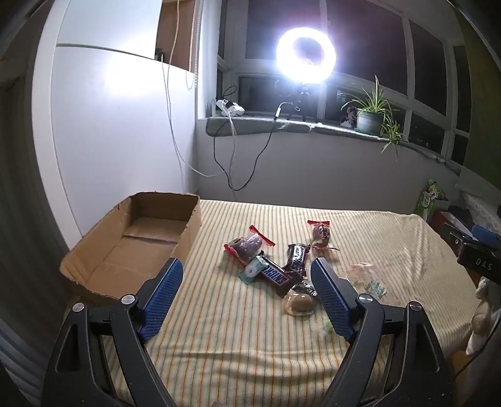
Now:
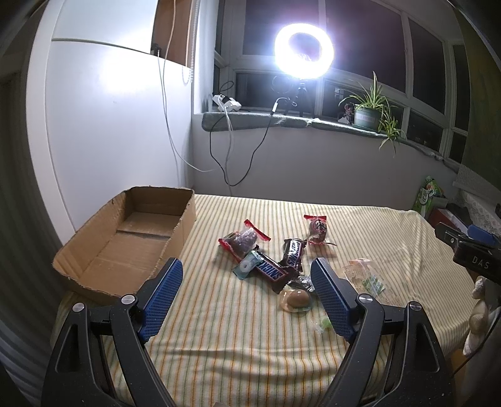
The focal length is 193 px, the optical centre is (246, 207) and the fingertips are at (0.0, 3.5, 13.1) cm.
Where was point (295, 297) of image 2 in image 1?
[299, 301]
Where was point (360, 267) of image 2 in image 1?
[362, 272]
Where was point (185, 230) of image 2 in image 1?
[191, 235]
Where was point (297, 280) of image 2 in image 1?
[301, 285]
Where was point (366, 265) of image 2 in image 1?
[368, 270]
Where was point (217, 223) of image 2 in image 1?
[222, 228]
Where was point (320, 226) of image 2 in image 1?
[323, 231]
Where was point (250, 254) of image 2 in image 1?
[256, 259]
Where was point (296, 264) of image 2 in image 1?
[300, 269]
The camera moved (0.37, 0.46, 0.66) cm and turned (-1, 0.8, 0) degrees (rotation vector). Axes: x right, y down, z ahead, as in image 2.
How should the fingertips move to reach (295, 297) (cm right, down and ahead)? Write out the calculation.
Match in image 1: (299, 301)
Lens distortion: too large to triangulate
Depth by eye ≈ 21.9 cm
Right of the camera ≈ 6.3 cm
Down from the camera ≈ 11.4 cm
From the fingertips = (right, down, depth) - fingertips = (6.3, 11.4, 21.9) - (0.0, 3.5, 13.1) = (6.3, 7.9, 8.8) cm
Would closing now pinch that exact spot? no
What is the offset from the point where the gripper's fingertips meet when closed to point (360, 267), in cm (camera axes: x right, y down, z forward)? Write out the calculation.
Match in image 1: (362, 272)
Lens distortion: too large to triangulate
Depth by eye ≈ 23.3 cm
Right of the camera ≈ 16.5 cm
Down from the camera ≈ 8.7 cm
From the fingertips = (right, down, depth) - fingertips = (16.5, 8.7, 23.3) - (0.0, 3.5, 13.1) = (16.5, 5.2, 10.2) cm
Would closing now pinch that exact spot? no
